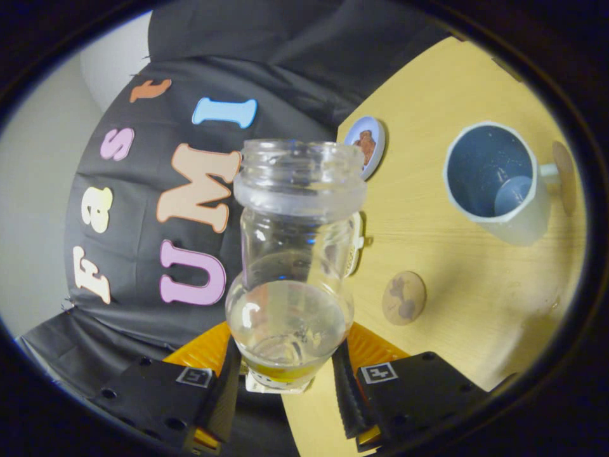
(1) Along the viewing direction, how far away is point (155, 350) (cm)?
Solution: 62.4 cm.
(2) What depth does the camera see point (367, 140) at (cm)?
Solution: 47.8 cm.
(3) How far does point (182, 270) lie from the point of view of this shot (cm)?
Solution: 73.4 cm.
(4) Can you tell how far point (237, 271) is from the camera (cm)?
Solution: 77.5 cm.
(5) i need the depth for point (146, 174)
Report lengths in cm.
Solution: 68.9 cm.
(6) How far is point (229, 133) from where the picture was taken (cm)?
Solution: 74.6 cm.
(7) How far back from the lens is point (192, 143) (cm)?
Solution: 71.9 cm.
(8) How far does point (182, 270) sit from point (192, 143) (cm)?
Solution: 61.7 cm.
